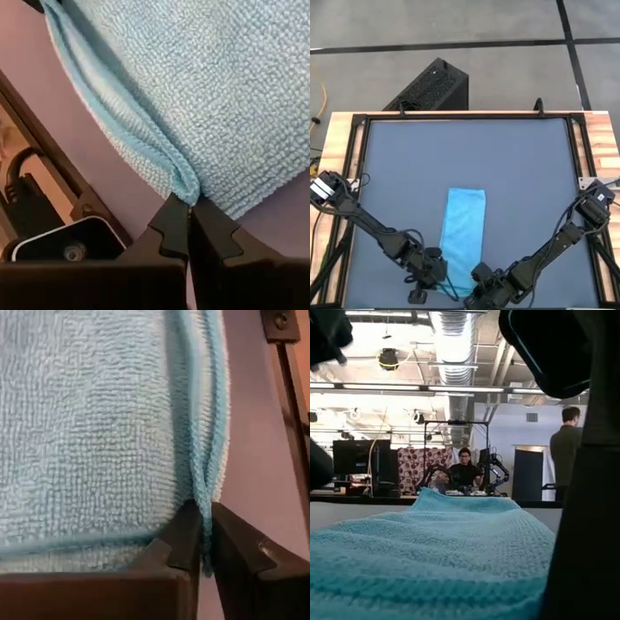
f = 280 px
Q: How far laterally do the gripper fingers have to travel to be aligned with the towel at (45, 422)? No need to be exact.
A: Left by 56 mm.
Q: For alignment with the towel at (45, 422), how much vertical motion in the tool frame does the gripper need? No need to be exact.
A: Up by 37 mm.
